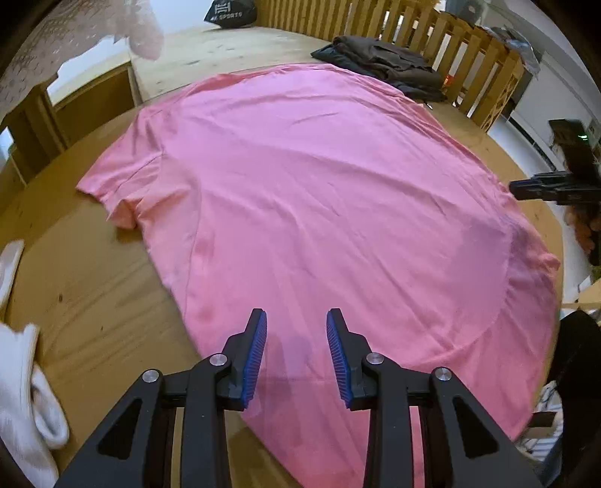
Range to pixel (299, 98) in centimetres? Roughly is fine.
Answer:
approximately 25 cm
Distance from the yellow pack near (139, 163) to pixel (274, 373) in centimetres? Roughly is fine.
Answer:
I don't see the yellow pack anywhere in the frame.
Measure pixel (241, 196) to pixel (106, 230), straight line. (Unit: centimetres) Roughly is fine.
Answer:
approximately 12 cm
